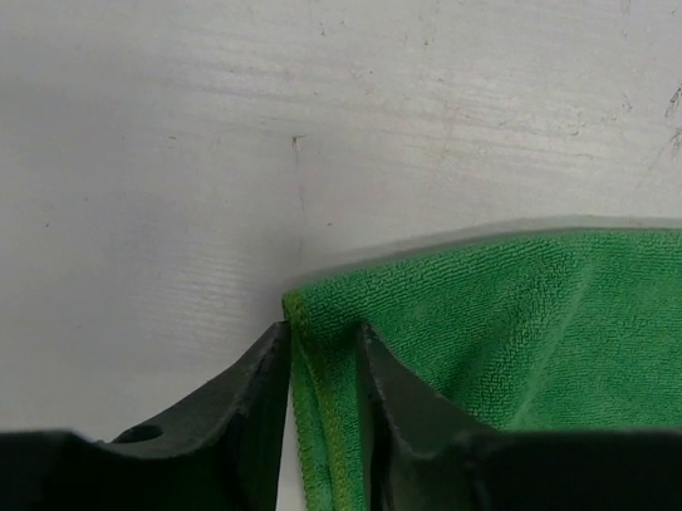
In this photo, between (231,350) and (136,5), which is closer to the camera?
(136,5)

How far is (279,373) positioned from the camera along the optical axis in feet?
0.33

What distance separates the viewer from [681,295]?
0.532 feet

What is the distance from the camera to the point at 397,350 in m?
0.16

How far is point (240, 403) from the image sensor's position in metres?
0.09

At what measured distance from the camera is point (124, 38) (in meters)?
0.14

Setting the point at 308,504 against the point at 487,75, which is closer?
the point at 308,504

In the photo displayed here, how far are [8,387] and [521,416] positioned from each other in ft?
0.57

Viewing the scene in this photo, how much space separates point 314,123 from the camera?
0.15 m

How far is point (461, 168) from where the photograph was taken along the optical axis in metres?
0.15

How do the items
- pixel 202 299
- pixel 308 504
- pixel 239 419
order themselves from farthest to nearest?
pixel 202 299, pixel 308 504, pixel 239 419

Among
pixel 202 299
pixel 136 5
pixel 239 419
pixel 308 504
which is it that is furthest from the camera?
pixel 202 299

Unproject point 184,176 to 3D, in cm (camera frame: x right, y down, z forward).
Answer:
(-4.8, -2.4, 15.1)

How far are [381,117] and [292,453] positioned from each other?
0.10 metres

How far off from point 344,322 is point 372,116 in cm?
6.5

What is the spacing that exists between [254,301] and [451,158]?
7.8 centimetres

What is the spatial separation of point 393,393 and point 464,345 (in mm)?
78

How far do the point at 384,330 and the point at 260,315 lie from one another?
1.62 inches

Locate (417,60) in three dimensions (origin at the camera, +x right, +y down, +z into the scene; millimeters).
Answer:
(23, -59, 146)

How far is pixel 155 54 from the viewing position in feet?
0.47

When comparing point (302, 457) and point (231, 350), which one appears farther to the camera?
point (231, 350)

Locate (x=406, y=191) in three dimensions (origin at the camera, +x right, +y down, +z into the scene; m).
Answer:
(0.021, -0.020, 0.155)

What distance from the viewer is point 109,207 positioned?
0.500ft
